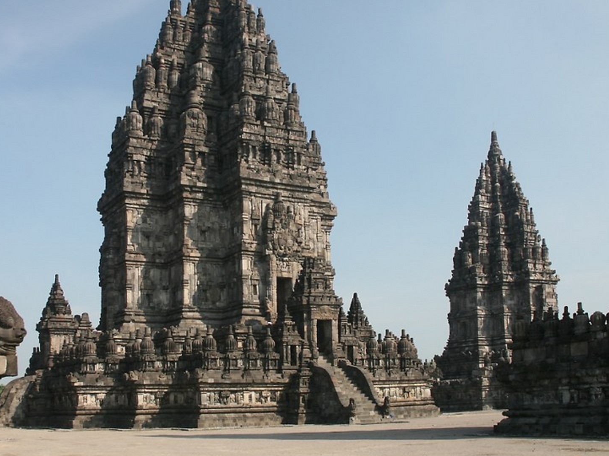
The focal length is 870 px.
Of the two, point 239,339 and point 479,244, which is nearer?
point 239,339

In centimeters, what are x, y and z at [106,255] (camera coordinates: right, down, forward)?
(-1149, 162, 5055)

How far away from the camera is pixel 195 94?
5131 cm

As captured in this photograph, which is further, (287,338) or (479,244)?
(479,244)

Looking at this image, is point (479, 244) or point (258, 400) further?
point (479, 244)

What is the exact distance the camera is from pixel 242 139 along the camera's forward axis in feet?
160

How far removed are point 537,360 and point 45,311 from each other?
135 feet

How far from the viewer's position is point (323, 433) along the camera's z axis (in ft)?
95.2

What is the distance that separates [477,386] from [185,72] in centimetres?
2705

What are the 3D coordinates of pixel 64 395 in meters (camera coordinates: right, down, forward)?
(-11.86, 8.25, 42.96)

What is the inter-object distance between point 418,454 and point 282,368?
23.7m

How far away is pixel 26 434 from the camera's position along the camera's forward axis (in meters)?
35.4

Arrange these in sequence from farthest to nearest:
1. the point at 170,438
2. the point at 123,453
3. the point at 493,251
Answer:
the point at 493,251 → the point at 170,438 → the point at 123,453

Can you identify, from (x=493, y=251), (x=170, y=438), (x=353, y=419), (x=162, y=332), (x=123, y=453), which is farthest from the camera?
(x=493, y=251)

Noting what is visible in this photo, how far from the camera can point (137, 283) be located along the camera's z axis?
48.5m

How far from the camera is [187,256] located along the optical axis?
47969mm

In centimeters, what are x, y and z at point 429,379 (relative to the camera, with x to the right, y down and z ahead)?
(638, 775, 4457)

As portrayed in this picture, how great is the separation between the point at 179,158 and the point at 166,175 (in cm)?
208

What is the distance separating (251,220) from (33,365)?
1781 centimetres

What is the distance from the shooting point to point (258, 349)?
42860mm

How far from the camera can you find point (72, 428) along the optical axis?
4045 cm

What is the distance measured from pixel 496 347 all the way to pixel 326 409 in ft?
111

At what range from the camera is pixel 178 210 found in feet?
161
